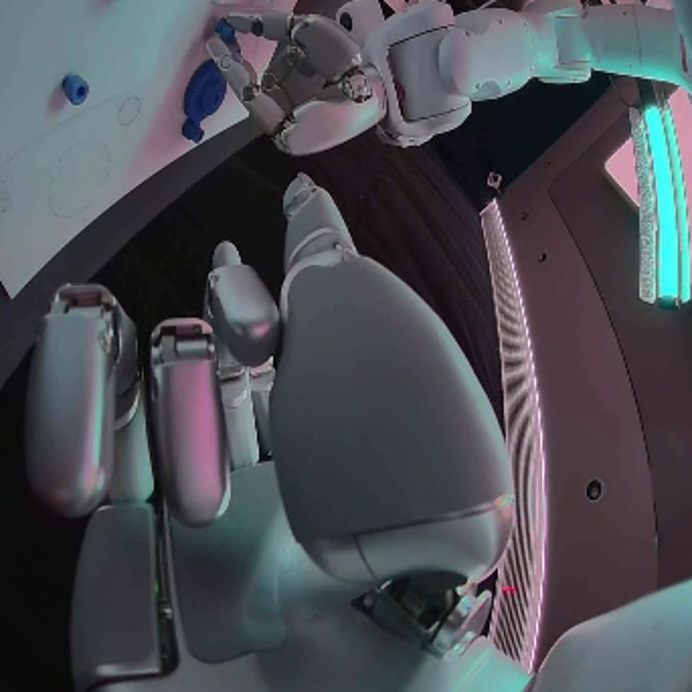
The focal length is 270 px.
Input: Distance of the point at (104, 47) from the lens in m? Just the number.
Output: 0.08
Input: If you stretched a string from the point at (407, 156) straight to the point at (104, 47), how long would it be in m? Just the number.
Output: 2.16
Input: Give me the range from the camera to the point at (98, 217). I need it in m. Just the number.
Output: 0.19
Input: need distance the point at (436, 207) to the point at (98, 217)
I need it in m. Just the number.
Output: 2.10
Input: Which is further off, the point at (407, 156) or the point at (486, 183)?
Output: point at (486, 183)
